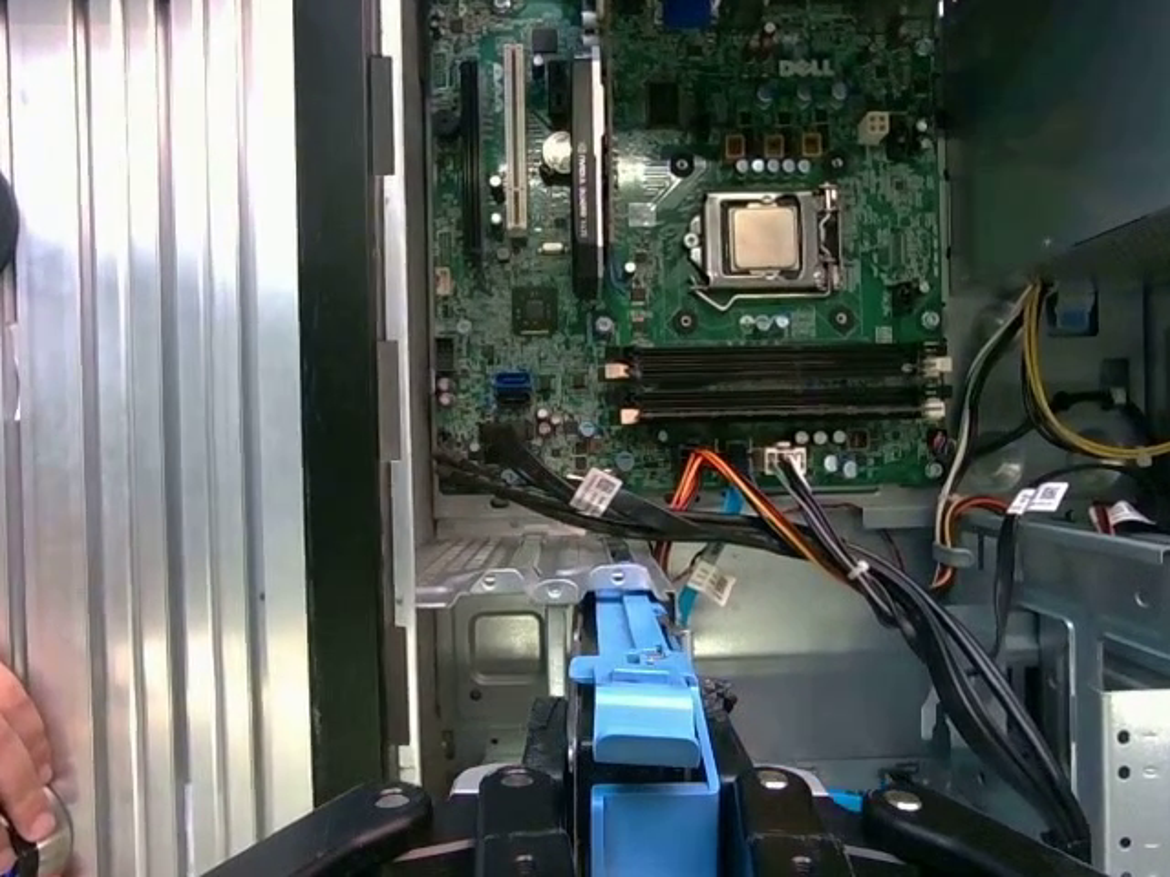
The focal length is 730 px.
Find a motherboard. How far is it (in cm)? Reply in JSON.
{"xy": [688, 245], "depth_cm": 34.1}
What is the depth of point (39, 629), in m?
0.36
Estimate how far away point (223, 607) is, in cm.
35.7
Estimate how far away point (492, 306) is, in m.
0.34
